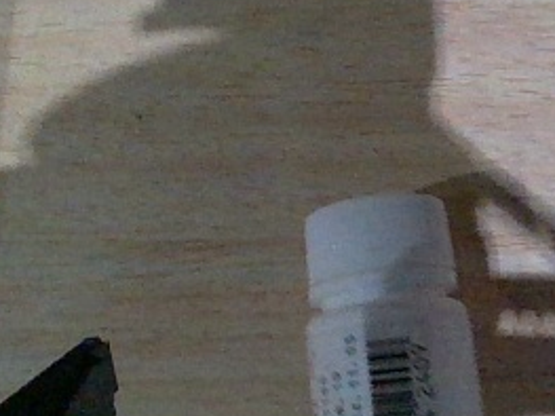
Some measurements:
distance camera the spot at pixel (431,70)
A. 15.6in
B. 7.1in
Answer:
B
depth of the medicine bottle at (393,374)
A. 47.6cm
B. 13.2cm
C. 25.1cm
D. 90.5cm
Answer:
B
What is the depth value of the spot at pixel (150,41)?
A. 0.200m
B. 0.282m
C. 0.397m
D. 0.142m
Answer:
A
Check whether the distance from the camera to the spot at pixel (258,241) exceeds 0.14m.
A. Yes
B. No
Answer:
A
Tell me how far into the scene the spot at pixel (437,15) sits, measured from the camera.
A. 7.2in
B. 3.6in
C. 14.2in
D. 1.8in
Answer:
A
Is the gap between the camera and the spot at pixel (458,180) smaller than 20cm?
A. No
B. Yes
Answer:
B
